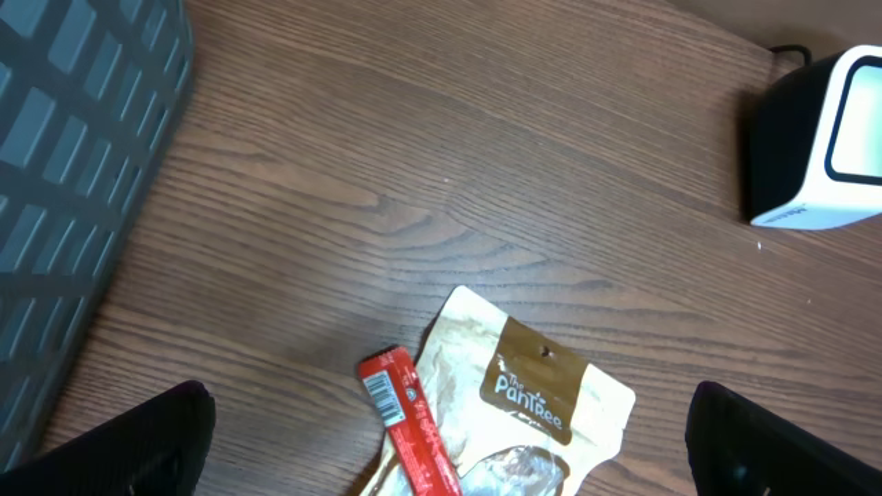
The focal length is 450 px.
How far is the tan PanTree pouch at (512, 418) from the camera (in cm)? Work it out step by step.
True size ~ 13.8 cm
Edge pixels: (418, 362), (593, 467)
Size in the image = sqrt((593 - 418)**2 + (467 - 362)**2) = 204 px
Depth = focal length * true size / size in the image = 450 * 13.8 / 204 = 30.4 cm
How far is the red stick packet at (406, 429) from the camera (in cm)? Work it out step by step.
True size ~ 2.7 cm
Edge pixels: (391, 437), (431, 419)
Size in the image = sqrt((431 - 391)**2 + (437 - 419)**2) = 44 px
Depth = focal length * true size / size in the image = 450 * 2.7 / 44 = 27.6 cm
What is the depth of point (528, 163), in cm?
33.7
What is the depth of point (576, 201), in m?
0.341
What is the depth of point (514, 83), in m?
0.343
